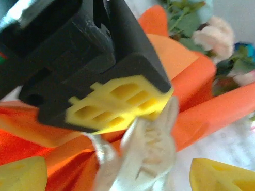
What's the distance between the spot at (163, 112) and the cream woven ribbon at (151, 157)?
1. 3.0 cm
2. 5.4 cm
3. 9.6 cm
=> 1
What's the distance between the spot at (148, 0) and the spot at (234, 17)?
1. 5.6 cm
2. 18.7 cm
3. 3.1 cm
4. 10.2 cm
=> 2
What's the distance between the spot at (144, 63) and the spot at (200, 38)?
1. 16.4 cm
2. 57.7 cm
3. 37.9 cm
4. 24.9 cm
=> 4
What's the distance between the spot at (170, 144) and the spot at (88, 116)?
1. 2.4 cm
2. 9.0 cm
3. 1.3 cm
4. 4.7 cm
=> 4
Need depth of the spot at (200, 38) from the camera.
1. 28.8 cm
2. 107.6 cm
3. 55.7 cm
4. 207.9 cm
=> 1
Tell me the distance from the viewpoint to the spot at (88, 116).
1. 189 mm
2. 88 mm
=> 2
